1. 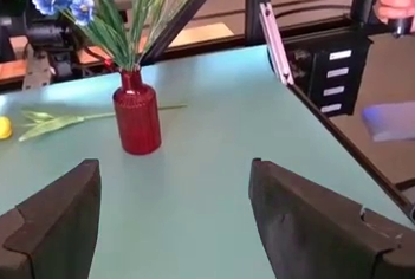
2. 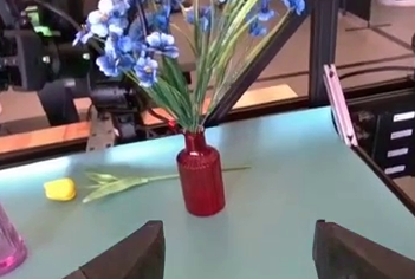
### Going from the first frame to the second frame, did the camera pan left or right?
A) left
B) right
A) left

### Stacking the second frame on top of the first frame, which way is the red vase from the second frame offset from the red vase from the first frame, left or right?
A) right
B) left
A) right

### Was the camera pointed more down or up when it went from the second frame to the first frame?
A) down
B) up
A) down

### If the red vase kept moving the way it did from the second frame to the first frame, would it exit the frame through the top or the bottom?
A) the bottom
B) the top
B) the top

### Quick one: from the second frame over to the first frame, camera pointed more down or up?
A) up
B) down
B) down

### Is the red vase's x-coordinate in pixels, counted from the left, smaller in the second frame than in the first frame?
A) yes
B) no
B) no

